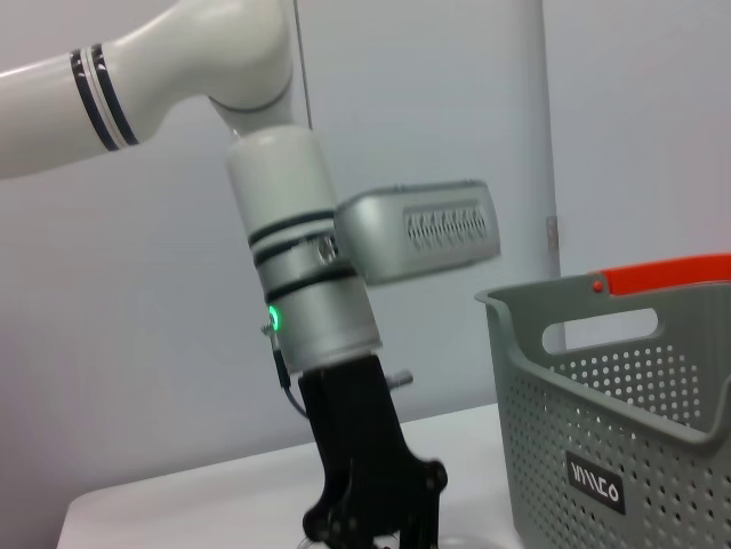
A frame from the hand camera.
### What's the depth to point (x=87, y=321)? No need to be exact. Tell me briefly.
767 mm, roughly.

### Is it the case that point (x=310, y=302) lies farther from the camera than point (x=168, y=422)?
Nope

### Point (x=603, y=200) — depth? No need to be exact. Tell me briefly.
Estimated at 787 mm.

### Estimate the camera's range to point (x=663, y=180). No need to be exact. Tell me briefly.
Around 698 mm.

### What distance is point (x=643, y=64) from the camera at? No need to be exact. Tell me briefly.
Looks like 700 mm.

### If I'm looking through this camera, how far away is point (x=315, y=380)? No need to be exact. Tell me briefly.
Around 422 mm.

